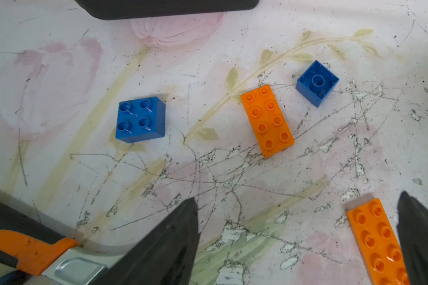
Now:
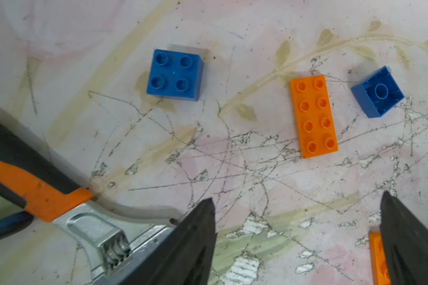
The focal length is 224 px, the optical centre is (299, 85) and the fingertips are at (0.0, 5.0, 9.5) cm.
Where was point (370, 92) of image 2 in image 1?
[309, 84]
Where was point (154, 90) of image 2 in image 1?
[121, 133]
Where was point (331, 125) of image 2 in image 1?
[283, 121]
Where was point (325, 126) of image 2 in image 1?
[276, 123]
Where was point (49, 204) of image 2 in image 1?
[38, 257]
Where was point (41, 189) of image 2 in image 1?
[31, 244]
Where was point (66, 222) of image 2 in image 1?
[54, 270]
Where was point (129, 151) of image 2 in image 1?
[108, 195]
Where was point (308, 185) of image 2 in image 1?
[276, 181]
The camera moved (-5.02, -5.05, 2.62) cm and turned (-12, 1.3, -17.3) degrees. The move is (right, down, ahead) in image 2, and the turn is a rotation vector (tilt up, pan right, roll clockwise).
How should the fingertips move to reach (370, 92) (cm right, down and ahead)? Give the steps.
Same point in image 1: (309, 84)
Lens distortion: small
With the camera's turn undone = (309, 84) rotated by (12, -1.3, 17.3) degrees = (311, 39)
Parallax in x = 311 - 370 = -59 px
Pixels from centre = 311 - 299 = 12 px
Depth = (focal length * move right - pixels from centre * move ahead) / parallax = (224 * (-5.02) - 12 * 2.62) / (-59) = (-1124.48 - 31.44) / (-59) = -1155.92 / (-59) = 19.6 cm
Right of the camera = (x - centre x) * depth / focal length = (370 - 299) * 19.6 / 224 = 6.2 cm
Down from the camera = (y - centre y) * depth / focal length = (92 - 85) * 19.6 / 224 = 0.6 cm
From the fingertips = (right, down, depth) - fingertips = (6.2, 0.6, 19.6) - (0.0, 5.0, 9.5) = (6.2, -4.4, 10.1) cm
Between the fingers? no
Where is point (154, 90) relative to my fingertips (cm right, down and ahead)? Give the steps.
Same point in image 1: (121, 133)
Lens distortion: small
With the camera's turn undone = (121, 133) rotated by (12, -1.3, 17.3) degrees = (113, 30)
Parallax in y = 30 - 90 = -60 px
Pixels from centre = 30 - 85 = -55 px
Depth = (focal length * move down - pixels from centre * move ahead) / parallax = (224 * (-5.05) - (-55) * 2.62) / (-60) = (-1131.2 - (-144.1)) / (-60) = -987.1 / (-60) = 16.5 cm
Right of the camera = (x - centre x) * depth / focal length = (154 - 299) * 16.5 / 224 = -10.7 cm
Down from the camera = (y - centre y) * depth / focal length = (90 - 85) * 16.5 / 224 = 0.4 cm
From the fingertips = (right, down, depth) - fingertips = (-10.7, 0.4, 16.5) - (0.0, 5.0, 9.5) = (-10.7, -4.6, 7.0) cm
Between the fingers? no
